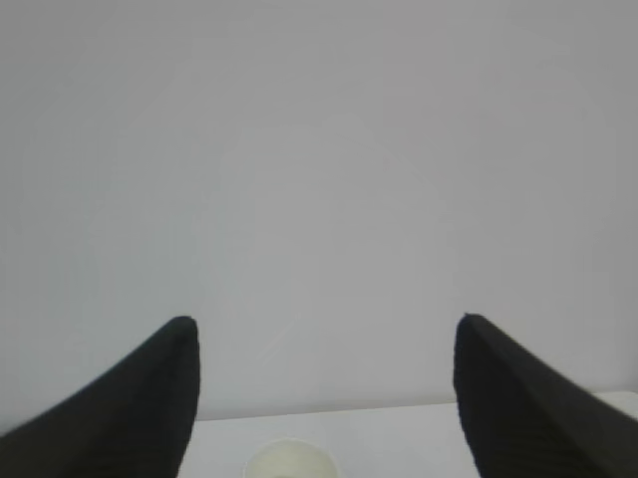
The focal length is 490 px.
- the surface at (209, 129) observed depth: 50.6 centimeters
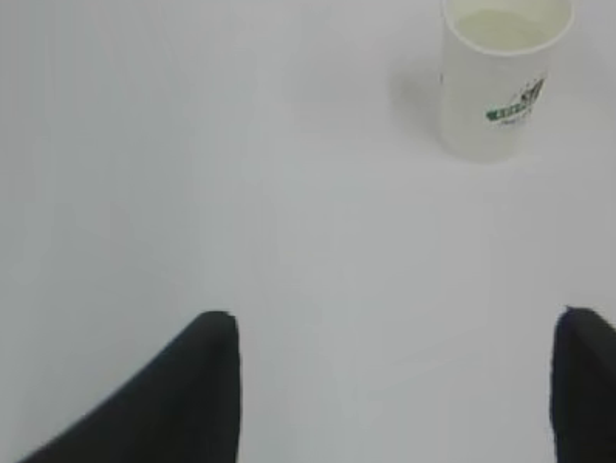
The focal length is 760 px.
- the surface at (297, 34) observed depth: 58.0 centimeters
